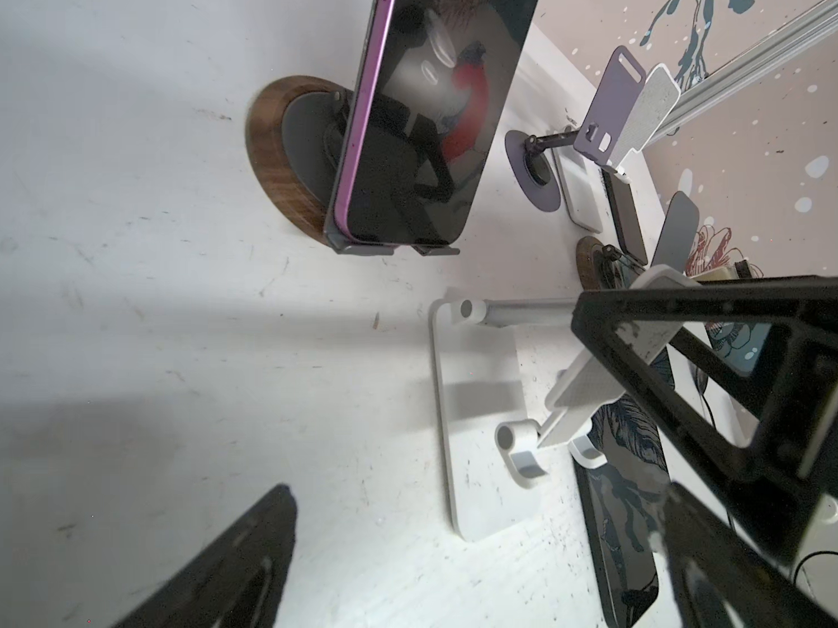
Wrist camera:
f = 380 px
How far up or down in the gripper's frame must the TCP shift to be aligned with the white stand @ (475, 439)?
down by 7.2 centimeters
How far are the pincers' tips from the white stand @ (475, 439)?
roughly 10.9 centimeters
